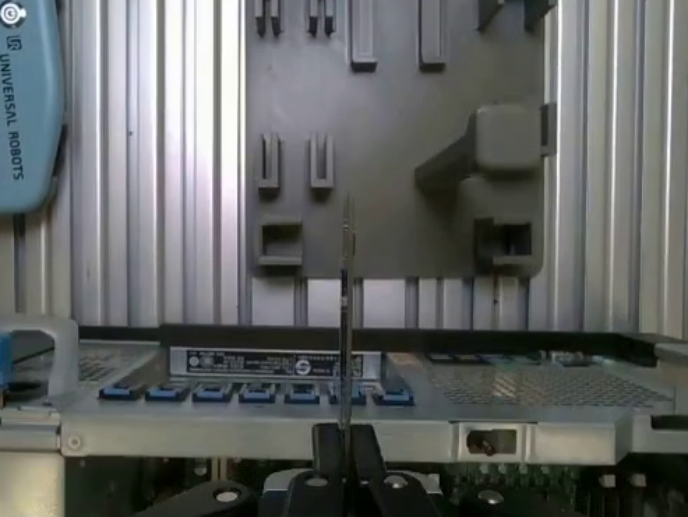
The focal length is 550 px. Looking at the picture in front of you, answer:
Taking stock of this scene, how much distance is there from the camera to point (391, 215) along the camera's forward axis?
38.5 cm

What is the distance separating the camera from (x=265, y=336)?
1.211 feet

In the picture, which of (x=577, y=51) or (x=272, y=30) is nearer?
(x=272, y=30)

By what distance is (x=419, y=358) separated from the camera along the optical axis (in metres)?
0.356

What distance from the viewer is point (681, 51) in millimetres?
410

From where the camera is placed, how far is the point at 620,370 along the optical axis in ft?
1.106

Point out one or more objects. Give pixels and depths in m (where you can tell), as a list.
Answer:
- holder plate (394, 113): 0.383 m
- ram (345, 294)

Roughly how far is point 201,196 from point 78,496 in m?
0.213

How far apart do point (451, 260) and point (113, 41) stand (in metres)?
0.281

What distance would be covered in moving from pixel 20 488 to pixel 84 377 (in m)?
0.065

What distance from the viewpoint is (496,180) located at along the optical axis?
389mm

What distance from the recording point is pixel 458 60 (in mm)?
386

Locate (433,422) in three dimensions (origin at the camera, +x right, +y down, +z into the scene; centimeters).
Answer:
(3.5, 6.6, 22.1)

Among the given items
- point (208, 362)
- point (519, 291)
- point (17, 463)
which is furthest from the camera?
point (519, 291)

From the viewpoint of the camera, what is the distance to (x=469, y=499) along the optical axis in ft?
0.336

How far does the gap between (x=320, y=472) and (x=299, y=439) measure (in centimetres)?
10.5

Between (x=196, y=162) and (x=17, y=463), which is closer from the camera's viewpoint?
(x=17, y=463)

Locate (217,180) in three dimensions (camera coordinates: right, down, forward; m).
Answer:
(-0.089, -0.054, 0.380)
